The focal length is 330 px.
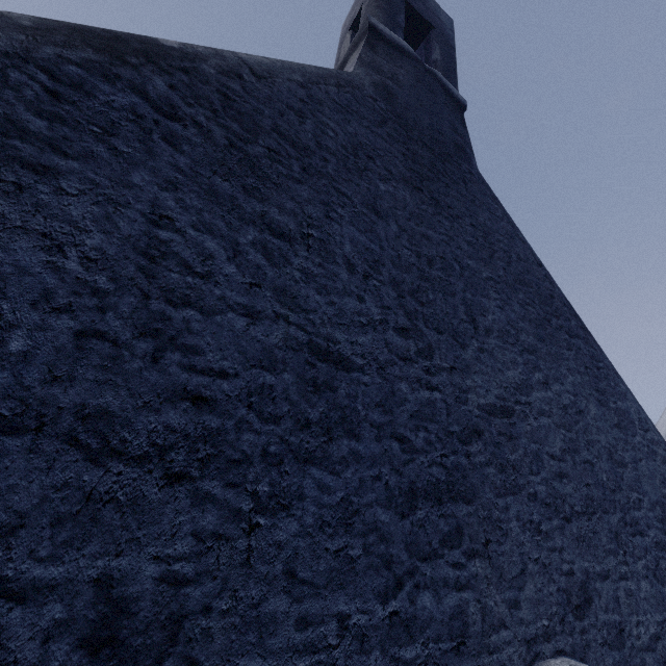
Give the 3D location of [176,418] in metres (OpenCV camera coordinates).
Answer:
(-0.77, 0.42, 1.64)

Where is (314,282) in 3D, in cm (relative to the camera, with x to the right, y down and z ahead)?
(-13, -36, 239)

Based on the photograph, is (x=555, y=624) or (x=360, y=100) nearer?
(x=555, y=624)

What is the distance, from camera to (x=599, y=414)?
3838 mm

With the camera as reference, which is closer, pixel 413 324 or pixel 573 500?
pixel 413 324

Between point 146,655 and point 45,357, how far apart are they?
4.21ft

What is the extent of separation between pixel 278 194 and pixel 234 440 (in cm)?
172

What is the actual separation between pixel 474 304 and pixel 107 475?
10.6 ft

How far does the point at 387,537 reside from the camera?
213 centimetres

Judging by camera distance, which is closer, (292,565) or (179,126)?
(292,565)

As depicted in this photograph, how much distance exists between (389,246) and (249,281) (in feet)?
4.79

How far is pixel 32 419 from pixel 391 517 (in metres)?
2.01

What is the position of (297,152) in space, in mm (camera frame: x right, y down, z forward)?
(-288, -1448, 2670)

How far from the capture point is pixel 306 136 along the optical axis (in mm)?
2789

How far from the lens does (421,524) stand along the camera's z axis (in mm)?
2311

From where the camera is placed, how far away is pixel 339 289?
8.22ft

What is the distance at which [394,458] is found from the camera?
7.70ft

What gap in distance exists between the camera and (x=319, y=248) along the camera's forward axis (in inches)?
99.0

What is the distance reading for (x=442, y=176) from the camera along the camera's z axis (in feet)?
12.7

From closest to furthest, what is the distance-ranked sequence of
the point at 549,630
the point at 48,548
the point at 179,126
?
the point at 48,548 → the point at 179,126 → the point at 549,630

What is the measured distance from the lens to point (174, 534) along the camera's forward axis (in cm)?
150

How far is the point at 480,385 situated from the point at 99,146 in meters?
3.26

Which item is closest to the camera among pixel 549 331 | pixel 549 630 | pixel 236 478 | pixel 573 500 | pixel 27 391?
pixel 27 391
